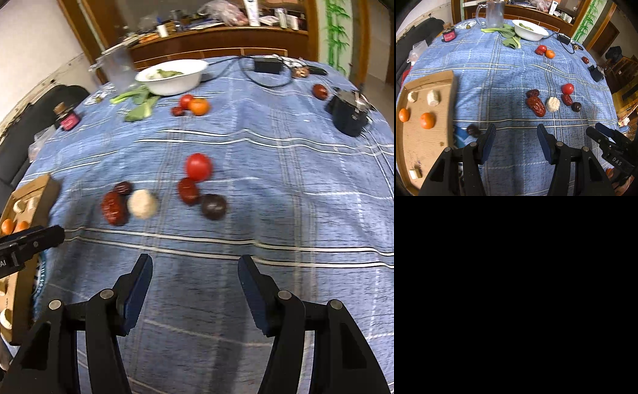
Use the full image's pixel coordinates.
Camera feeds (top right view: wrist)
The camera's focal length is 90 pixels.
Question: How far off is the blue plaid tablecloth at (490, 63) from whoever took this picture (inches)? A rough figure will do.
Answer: 9

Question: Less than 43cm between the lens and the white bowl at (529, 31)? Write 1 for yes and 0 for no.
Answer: 1

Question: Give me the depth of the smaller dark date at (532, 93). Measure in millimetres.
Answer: 189

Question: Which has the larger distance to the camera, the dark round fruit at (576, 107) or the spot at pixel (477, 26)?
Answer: spot at pixel (477, 26)

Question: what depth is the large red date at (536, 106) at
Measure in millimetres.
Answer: 167

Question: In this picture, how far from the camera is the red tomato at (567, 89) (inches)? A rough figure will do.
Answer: 8

